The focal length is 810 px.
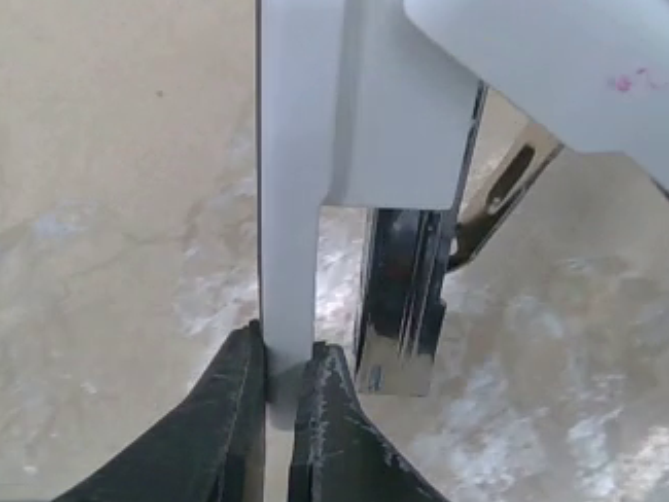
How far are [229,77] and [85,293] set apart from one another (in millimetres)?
93

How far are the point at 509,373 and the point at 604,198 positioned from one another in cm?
7.2

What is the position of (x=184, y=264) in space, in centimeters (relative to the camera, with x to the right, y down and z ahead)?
(-5.1, 0.4, 27.3)

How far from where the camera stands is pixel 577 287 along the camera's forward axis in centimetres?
27.5

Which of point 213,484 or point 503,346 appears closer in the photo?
point 213,484

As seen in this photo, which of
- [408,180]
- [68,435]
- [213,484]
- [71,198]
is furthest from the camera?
[71,198]

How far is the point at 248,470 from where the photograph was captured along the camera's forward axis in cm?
11.1

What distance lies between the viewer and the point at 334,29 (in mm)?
92

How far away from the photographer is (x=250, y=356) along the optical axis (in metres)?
0.132

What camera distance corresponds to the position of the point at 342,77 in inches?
3.95

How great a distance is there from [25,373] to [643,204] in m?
0.218

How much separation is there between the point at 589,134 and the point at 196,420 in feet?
0.201

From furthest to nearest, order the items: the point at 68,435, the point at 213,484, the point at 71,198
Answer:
the point at 71,198 > the point at 68,435 > the point at 213,484

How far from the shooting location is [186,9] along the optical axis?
0.299m

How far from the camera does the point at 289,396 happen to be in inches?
5.52

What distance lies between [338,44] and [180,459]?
5.1 centimetres

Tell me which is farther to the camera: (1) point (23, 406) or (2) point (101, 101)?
(2) point (101, 101)

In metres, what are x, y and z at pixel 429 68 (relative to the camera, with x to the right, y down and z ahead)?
(0.012, -0.023, 0.101)

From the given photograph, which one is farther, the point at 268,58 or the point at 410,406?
the point at 410,406

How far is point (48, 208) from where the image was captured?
27.7cm

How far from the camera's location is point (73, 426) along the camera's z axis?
10.14 inches

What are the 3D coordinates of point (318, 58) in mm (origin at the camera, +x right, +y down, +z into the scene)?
(-2, -23, 94)

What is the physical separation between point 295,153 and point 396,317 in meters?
0.048
